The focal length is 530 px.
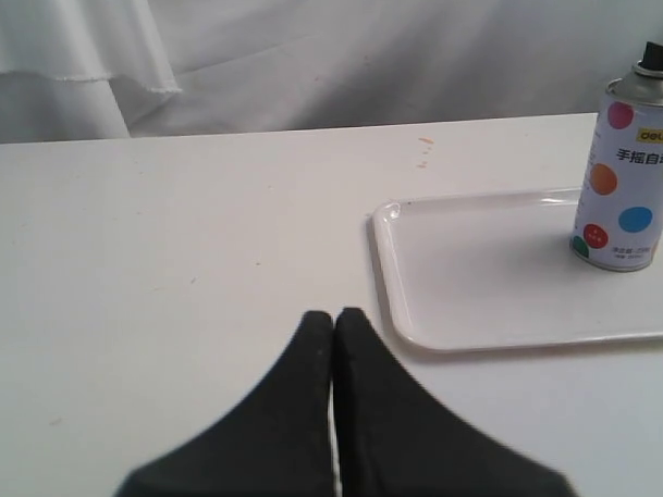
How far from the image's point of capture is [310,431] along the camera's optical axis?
0.229ft

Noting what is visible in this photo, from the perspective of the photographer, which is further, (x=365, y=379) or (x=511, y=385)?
(x=511, y=385)

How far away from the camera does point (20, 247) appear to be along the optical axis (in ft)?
1.648

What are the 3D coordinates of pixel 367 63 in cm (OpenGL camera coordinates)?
(5.3, 27.2, -78.0)

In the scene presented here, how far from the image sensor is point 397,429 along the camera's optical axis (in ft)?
0.233

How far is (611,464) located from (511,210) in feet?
0.847

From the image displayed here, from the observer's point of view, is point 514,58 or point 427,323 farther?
point 514,58

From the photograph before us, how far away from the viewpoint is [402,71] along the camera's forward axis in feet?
2.579

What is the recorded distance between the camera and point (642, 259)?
1.363ft

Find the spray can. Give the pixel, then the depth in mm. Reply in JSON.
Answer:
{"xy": [627, 174], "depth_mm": 380}

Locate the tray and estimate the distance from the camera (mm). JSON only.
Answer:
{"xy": [473, 272], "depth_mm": 430}

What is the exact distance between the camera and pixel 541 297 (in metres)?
0.402

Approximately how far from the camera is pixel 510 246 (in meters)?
0.456

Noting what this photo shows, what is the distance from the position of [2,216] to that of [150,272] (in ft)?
0.701

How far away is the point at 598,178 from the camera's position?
15.69 inches

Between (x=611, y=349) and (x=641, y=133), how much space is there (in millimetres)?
146

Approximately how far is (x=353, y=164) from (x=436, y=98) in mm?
279

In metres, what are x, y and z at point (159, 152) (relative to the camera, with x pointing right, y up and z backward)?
(-0.214, 0.119, -0.663)

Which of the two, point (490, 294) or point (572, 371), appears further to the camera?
point (490, 294)
